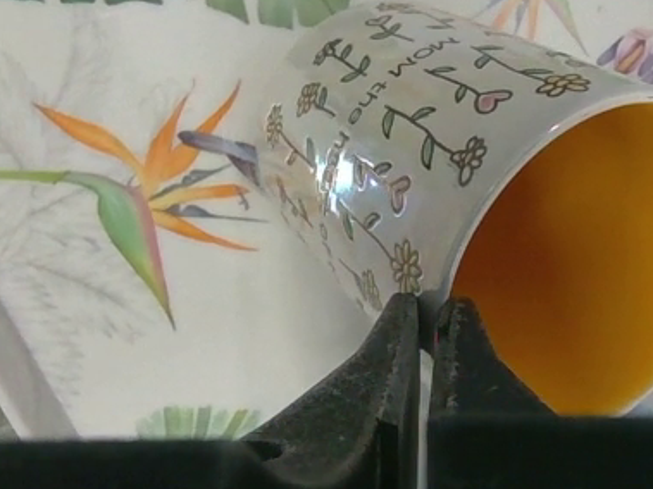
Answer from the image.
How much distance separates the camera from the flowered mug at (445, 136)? Roughly 14.7 cm from the viewpoint.
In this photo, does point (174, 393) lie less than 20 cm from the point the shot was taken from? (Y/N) N
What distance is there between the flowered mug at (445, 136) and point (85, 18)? About 13.0 cm apart.
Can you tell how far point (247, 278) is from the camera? I'd estimate 25.9 cm.
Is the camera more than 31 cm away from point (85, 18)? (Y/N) N
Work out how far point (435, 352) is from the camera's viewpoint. Depth: 11.4 cm.
